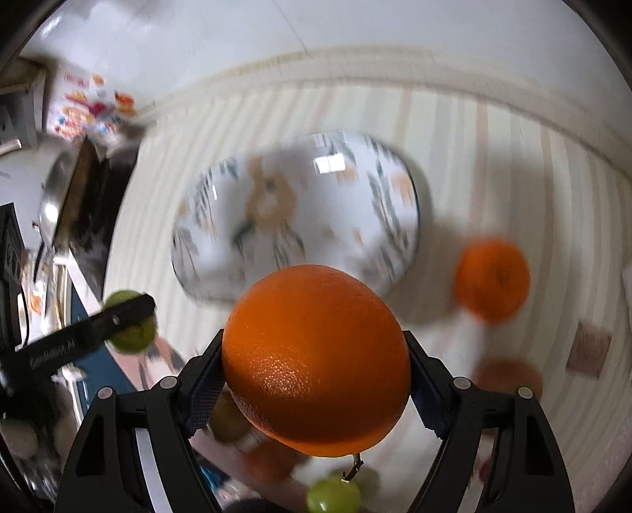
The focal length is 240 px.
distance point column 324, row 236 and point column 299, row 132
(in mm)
126
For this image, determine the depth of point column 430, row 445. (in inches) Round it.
6
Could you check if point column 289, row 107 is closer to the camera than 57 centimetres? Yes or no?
yes
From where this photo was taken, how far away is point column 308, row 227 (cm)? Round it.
21
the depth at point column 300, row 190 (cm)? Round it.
22
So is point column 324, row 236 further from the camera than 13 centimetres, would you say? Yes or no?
yes
